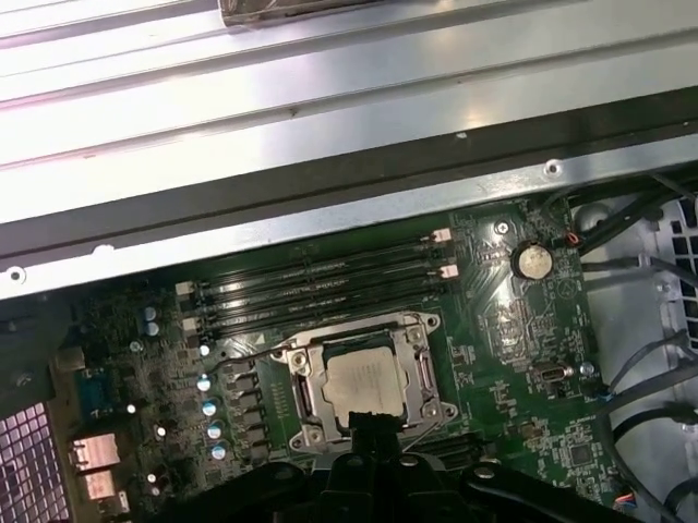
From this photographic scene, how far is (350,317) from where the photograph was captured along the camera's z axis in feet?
0.857

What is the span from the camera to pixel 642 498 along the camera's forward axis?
256mm

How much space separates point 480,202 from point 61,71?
300mm

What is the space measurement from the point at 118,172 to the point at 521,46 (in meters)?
0.279

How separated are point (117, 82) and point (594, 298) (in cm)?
34.5

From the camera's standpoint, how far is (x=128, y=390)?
10.26 inches

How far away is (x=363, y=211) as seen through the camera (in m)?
0.111

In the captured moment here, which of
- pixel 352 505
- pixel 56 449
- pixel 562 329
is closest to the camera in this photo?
pixel 352 505

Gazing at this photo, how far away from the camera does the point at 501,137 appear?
11.0 centimetres

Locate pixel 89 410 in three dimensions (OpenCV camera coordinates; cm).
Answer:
(-15.2, 8.4, 25.1)

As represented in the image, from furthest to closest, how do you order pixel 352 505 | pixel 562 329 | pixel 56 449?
pixel 562 329, pixel 56 449, pixel 352 505

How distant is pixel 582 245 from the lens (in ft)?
0.897

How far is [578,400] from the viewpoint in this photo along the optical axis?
0.266 metres

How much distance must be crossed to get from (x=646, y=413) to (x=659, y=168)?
22.5 centimetres

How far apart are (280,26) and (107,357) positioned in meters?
0.238

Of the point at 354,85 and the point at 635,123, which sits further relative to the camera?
the point at 354,85

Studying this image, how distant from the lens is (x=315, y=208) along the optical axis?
0.364ft

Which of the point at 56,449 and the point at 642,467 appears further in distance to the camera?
the point at 642,467

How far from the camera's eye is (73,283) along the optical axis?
4.33 inches

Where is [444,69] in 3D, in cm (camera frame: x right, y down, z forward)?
(6.3, -13.1, 28.4)

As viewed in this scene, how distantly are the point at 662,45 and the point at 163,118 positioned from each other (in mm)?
332

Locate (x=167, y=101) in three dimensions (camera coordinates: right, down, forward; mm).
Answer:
(-121, -110, 284)

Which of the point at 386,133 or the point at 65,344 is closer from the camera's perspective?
the point at 65,344
